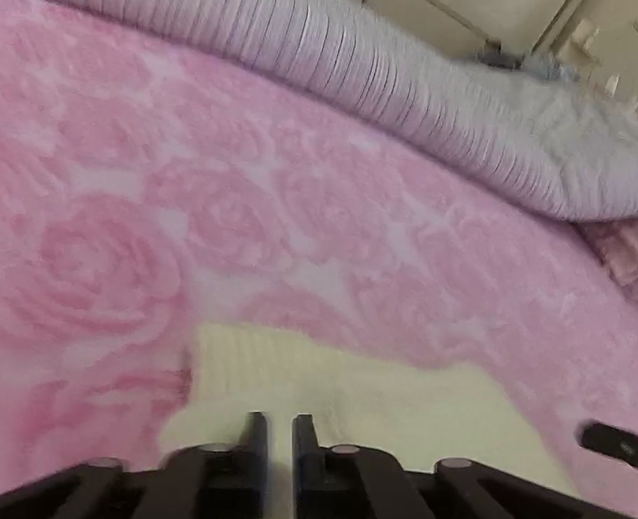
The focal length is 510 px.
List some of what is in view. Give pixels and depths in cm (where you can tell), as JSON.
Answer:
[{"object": "rolled lilac quilt", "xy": [297, 16], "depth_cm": 61.9}, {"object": "pink rose-patterned blanket", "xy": [23, 207], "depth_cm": 25.2}, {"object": "pale cream garment", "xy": [365, 406]}]

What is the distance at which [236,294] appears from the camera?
11.75 inches

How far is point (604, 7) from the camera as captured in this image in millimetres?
1862

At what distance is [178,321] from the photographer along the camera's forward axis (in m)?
0.25

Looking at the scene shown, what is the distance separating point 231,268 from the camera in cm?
31.6

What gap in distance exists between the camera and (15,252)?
224mm

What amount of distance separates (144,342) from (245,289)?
89mm

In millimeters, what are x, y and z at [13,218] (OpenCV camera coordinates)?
(-165, -26, 241)

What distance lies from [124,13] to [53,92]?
24.4 cm

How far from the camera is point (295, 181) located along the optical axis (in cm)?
46.0

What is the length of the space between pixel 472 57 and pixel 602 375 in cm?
186.1

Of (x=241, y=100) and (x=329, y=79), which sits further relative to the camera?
(x=329, y=79)

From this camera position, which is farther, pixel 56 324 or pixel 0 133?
pixel 0 133

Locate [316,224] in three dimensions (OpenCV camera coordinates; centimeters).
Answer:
(-0.2, -2.8, 42.0)

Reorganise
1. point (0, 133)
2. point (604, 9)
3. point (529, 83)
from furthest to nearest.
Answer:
point (604, 9), point (529, 83), point (0, 133)

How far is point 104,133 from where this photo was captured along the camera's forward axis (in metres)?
0.36

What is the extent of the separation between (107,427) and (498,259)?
0.53 m

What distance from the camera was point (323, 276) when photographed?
0.37 metres
